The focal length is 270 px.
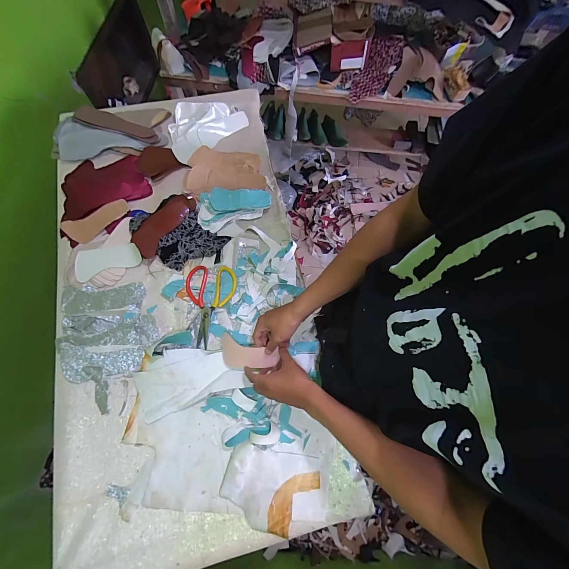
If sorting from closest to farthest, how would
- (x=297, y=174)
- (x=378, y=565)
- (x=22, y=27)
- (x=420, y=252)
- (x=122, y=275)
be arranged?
1. (x=420, y=252)
2. (x=122, y=275)
3. (x=22, y=27)
4. (x=378, y=565)
5. (x=297, y=174)

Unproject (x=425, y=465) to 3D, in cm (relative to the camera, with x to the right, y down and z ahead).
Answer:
(17.4, 22.3, 33.3)

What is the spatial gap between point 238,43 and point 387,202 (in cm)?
115.3

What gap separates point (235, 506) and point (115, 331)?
451 millimetres

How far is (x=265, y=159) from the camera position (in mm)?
798

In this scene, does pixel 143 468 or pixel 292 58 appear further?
pixel 292 58

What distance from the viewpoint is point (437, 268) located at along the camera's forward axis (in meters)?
0.28

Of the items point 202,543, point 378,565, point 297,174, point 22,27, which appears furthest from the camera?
point 297,174

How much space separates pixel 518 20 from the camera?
2.833 feet

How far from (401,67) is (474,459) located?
133.0 centimetres

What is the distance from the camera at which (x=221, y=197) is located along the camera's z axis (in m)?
0.73

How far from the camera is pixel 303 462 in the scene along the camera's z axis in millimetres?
573

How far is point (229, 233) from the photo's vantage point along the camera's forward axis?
0.74 meters

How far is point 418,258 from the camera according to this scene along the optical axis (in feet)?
1.00

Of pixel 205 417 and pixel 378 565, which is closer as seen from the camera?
pixel 205 417

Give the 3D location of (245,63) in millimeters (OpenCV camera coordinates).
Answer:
(-150, -842, 1026)

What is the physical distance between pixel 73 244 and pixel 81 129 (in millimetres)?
340

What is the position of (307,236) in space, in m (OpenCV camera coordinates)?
(0.135, -0.282, 1.588)

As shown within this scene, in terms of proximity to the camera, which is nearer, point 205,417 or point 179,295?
point 205,417

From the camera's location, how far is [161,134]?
2.639ft

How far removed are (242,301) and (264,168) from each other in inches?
15.84

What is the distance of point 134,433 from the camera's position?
577 mm

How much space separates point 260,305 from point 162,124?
0.63m
